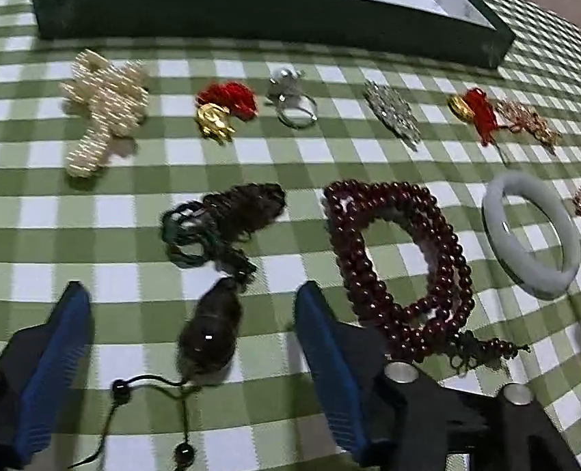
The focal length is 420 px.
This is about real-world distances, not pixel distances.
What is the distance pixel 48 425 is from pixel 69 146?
0.118 meters

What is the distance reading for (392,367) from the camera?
0.282 ft

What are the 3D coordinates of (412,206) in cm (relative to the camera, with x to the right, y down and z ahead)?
(5.1, -1.1, 17.0)

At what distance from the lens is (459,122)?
0.231 meters

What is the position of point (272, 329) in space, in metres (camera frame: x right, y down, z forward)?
(-0.005, 0.030, 0.135)

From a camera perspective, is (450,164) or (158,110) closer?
(158,110)

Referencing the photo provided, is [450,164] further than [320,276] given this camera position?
Yes

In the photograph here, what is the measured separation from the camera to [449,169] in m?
0.204

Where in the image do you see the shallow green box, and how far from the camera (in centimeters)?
(262, 16), 20.8 centimeters

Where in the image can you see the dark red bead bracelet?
(399, 265)

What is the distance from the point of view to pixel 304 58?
0.733 ft

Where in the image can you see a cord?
(211, 333)

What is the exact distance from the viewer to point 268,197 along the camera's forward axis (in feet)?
0.508

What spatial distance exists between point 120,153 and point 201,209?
45 mm

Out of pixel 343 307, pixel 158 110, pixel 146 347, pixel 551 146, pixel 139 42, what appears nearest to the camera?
pixel 146 347

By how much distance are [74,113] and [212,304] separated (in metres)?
0.107

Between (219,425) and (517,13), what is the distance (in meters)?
0.550

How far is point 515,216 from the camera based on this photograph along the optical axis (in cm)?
20.0

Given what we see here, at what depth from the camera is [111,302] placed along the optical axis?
123 mm

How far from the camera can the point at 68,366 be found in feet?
0.279
